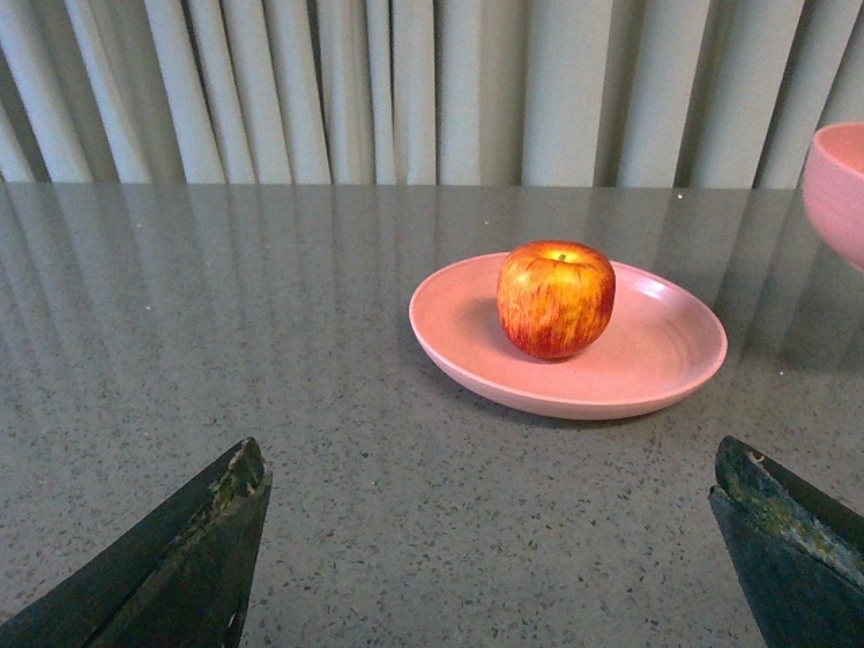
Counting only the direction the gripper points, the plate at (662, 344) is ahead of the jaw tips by 0.216 meters.
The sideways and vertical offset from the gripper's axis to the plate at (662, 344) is 0.139 meters right and 0.110 meters down.
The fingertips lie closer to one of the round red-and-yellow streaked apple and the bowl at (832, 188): the round red-and-yellow streaked apple.
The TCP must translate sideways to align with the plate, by 0.139 meters right.
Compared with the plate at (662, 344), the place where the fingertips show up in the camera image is lower.
